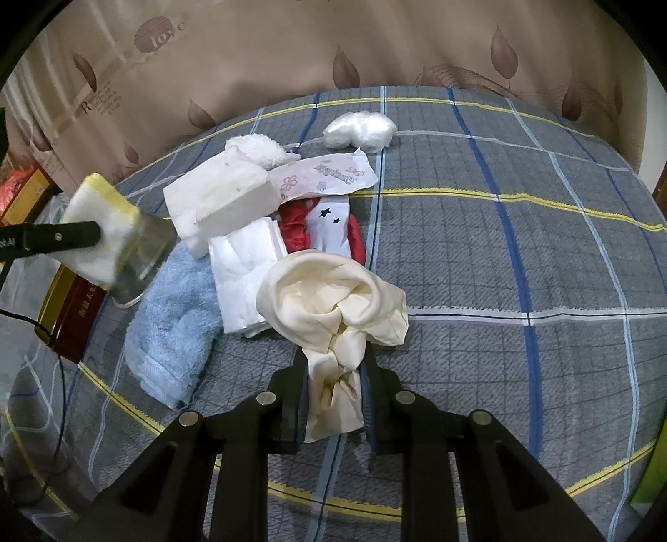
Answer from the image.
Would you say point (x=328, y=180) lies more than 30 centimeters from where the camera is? No.
